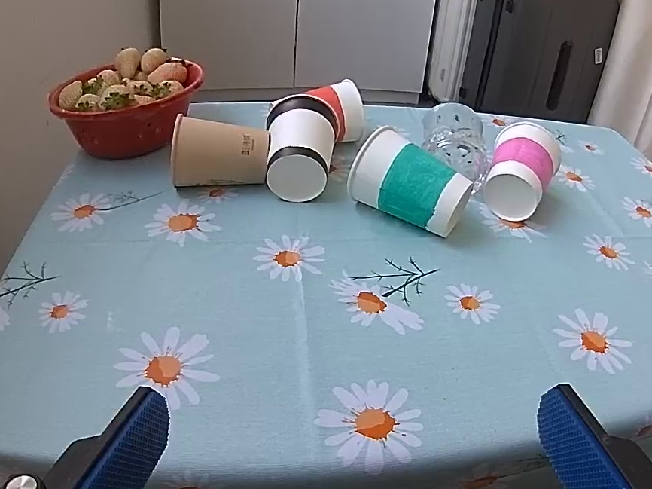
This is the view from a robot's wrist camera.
Input: What's the actual width across the teal-banded cup at pixel (398, 178)?
a. 0.101 m b. 0.063 m
Output: b
Input: How far does the brown cup at pixel (210, 154) sit from the teal-banded cup at pixel (398, 178)?
a. 0.169 m b. 0.347 m c. 0.710 m d. 1.454 m
Output: a
Input: Report the depth value at the teal-banded cup at pixel (398, 178).
a. 0.380 m b. 0.229 m c. 0.631 m d. 1.046 m
Output: a
Input: What's the range from the camera to the brown cup at pixel (210, 154)?
a. 0.220 m b. 0.397 m c. 0.068 m d. 0.122 m
Output: b
Input: Looking at this picture, how long is the teal-banded cup at pixel (398, 178)?
a. 0.101 m b. 0.413 m c. 0.204 m d. 0.050 m
Output: a
